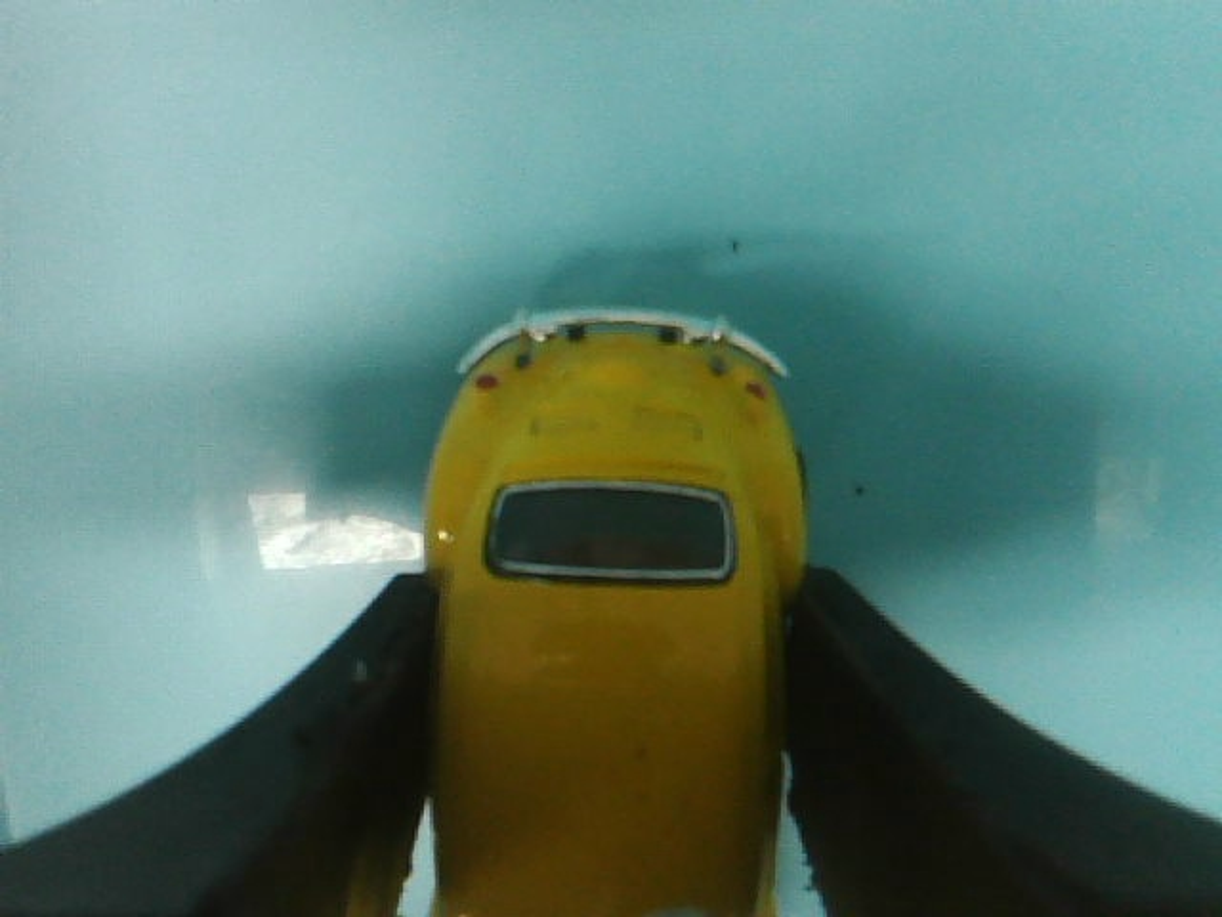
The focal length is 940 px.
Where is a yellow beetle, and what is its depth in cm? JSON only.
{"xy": [617, 520], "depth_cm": 10.6}
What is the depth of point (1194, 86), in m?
0.129
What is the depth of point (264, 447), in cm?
14.1
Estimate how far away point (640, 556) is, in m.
0.104
